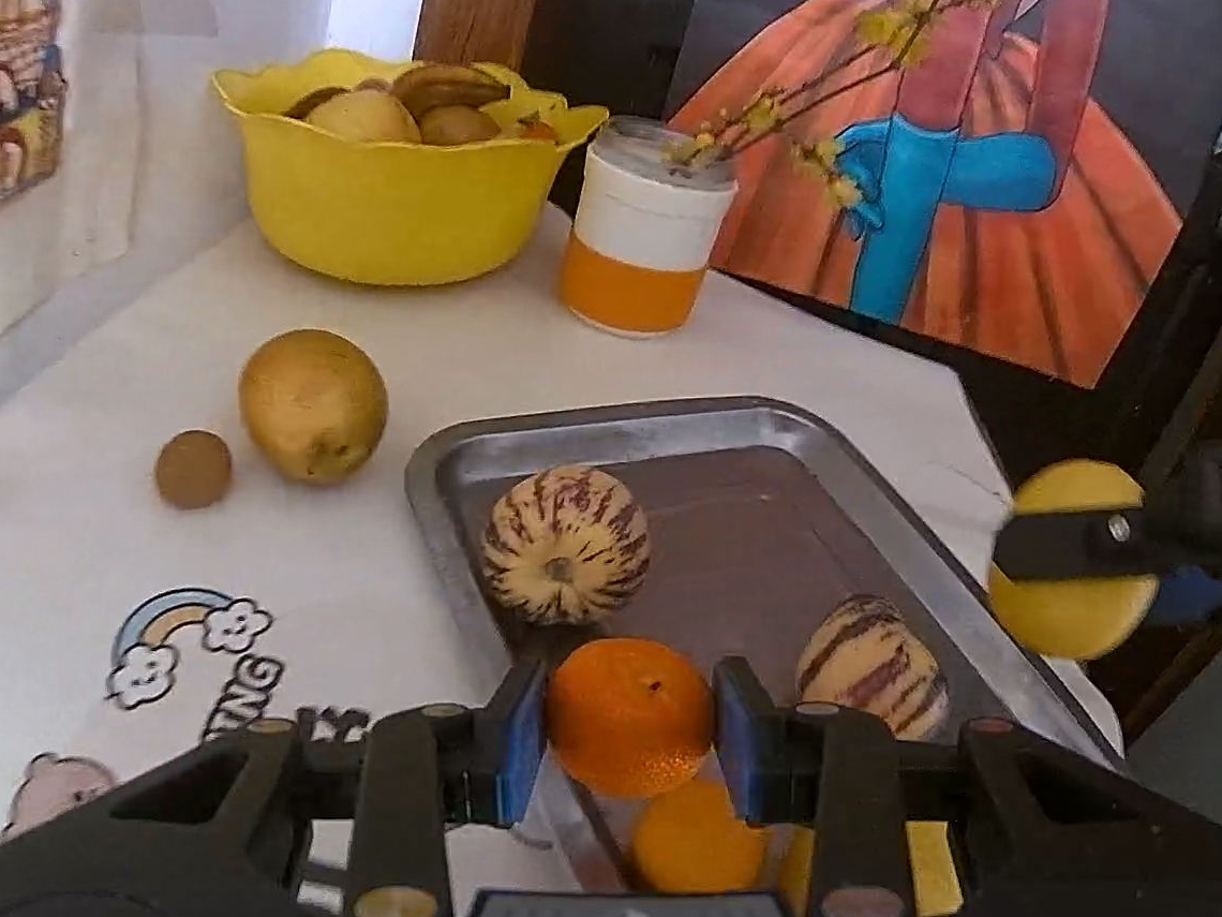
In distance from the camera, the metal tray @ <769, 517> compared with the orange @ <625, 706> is farther.
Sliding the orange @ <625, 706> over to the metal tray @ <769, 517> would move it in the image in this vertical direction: up.
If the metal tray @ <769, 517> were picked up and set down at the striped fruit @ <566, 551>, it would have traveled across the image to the left.
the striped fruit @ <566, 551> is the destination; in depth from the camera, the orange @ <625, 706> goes farther
